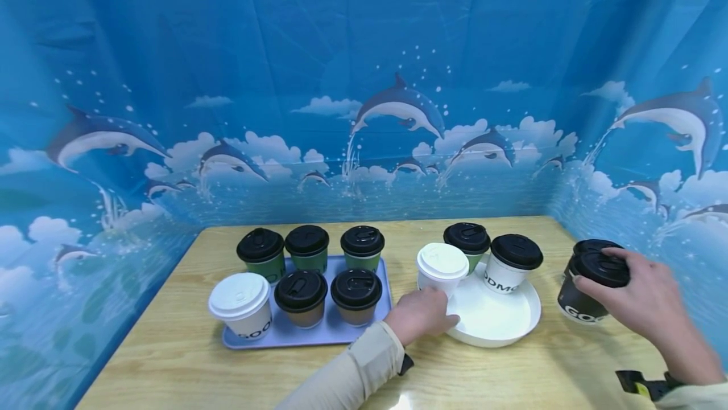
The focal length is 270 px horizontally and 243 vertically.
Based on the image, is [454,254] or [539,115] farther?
[539,115]

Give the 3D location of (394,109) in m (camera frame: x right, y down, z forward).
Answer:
(0.061, -0.214, 0.544)

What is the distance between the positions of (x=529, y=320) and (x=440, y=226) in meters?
0.33

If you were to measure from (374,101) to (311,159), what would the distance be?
0.642 ft

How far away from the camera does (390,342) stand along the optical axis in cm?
34.2

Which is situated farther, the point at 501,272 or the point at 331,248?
the point at 331,248

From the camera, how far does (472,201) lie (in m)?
0.73

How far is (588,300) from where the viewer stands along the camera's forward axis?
42.7cm

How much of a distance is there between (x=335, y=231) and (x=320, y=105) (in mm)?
361

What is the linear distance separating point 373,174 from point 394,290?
29.7 cm

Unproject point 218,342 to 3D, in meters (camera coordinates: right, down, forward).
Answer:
(-0.259, 0.269, 0.479)

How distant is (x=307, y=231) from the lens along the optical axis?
1.793 ft

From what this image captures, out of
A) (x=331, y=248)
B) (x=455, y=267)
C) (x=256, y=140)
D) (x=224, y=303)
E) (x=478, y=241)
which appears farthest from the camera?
(x=331, y=248)

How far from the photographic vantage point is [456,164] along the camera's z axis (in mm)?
641

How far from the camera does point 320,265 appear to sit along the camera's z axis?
0.57 m

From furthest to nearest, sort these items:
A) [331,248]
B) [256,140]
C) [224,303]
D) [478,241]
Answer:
[331,248], [256,140], [478,241], [224,303]

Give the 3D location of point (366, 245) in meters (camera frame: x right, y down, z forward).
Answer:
(0.003, 0.086, 0.520)

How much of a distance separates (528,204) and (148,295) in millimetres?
963

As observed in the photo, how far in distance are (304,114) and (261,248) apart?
0.997ft

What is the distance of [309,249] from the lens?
528mm

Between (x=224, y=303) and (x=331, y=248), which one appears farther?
(x=331, y=248)

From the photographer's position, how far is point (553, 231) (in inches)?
29.44

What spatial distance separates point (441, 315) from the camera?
40.5cm
